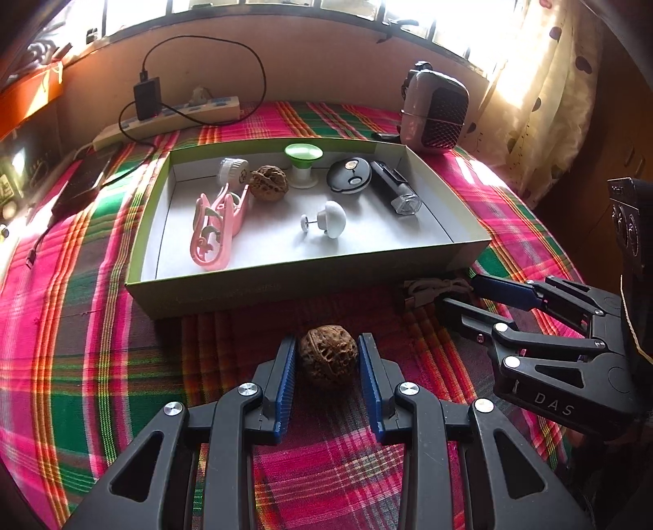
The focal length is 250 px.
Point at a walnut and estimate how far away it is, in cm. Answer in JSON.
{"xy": [327, 350], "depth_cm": 10.5}
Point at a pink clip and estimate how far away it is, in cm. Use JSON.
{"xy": [220, 217], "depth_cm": 13.8}
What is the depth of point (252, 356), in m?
0.121
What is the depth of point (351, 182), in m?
0.204
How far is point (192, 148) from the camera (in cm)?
17.5
